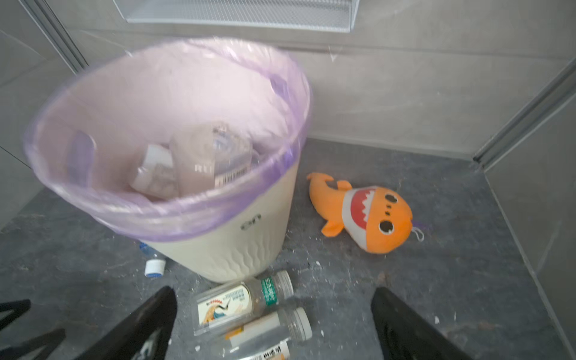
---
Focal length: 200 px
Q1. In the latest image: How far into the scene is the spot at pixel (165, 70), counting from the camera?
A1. About 0.295 metres from the camera.

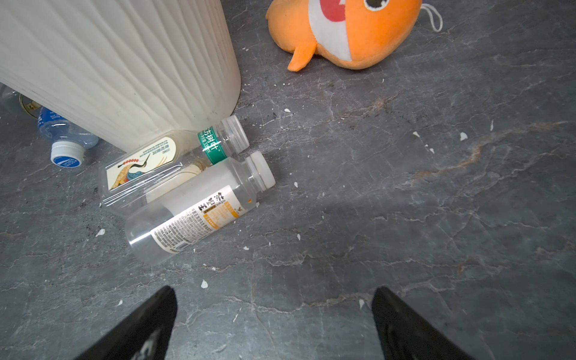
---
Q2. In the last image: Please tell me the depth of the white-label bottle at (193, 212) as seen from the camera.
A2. It's about 0.189 metres away.

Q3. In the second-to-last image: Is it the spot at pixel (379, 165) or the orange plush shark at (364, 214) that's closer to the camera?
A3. The orange plush shark at (364, 214), it seems.

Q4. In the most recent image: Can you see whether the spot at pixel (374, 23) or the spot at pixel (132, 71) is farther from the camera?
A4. The farther one is the spot at pixel (374, 23).

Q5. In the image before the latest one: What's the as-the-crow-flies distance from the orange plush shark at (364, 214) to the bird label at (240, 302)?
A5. They're about 0.248 metres apart.

